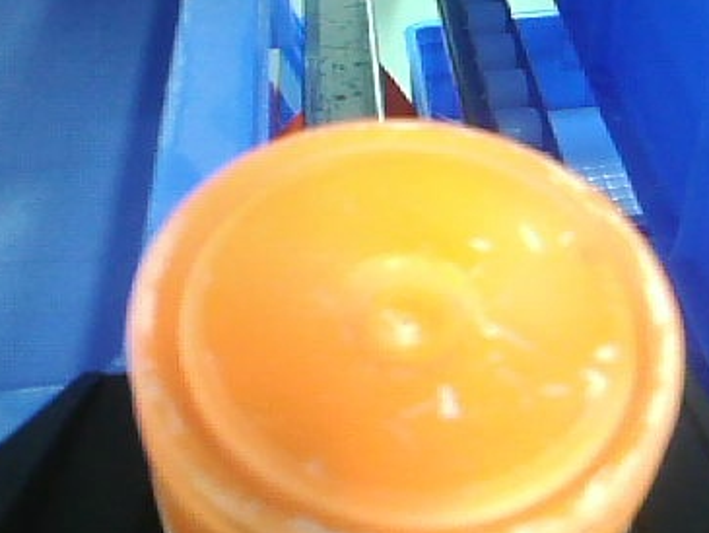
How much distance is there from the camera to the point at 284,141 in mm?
90

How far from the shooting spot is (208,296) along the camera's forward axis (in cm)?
7.9

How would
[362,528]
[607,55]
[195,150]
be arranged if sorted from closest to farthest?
[362,528], [195,150], [607,55]

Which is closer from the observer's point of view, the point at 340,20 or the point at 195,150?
the point at 195,150

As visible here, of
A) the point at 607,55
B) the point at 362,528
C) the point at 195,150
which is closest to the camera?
the point at 362,528

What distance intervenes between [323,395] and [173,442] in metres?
0.012

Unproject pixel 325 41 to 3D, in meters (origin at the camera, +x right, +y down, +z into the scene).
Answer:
(-0.015, -0.113, 0.476)

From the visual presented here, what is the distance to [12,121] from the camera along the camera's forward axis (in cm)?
46.2

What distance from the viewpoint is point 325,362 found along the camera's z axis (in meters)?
0.077

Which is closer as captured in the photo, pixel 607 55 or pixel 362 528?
pixel 362 528

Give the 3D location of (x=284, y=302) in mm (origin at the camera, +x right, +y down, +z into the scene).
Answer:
(-6, 3, 80)

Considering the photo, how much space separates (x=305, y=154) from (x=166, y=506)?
32mm

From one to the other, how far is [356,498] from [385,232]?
0.023m

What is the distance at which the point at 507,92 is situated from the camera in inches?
17.80

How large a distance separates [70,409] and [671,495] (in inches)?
2.56

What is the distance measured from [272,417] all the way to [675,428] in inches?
2.08

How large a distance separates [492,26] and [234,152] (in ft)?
1.153

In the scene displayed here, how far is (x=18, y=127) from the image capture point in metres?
0.458

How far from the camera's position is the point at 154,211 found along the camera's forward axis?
163 millimetres

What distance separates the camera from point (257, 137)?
0.178m

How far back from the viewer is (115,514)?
10.7 centimetres

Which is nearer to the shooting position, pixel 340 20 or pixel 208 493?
pixel 208 493

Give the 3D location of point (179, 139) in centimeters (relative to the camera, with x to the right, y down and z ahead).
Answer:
(-3.2, -2.3, 17.5)
